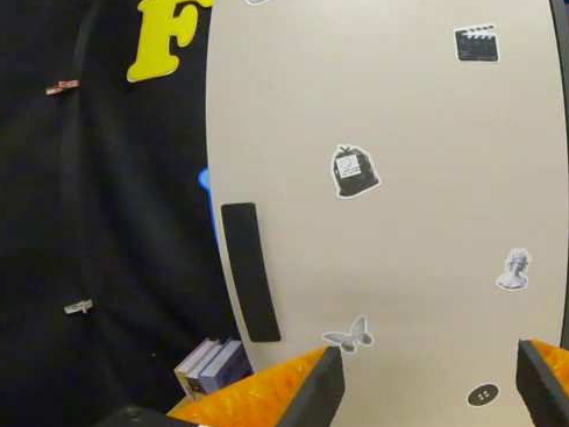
point column 292, row 115 depth value (millimeters) = 311
the dark vertical handle located at column 251, row 270 camera depth (millimeters) = 328
the shoe cabinet located at column 389, row 197 vs point column 546, row 419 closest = point column 546, row 419
nearer to lens (point column 435, row 34 / point column 172, row 343) = point column 435, row 34
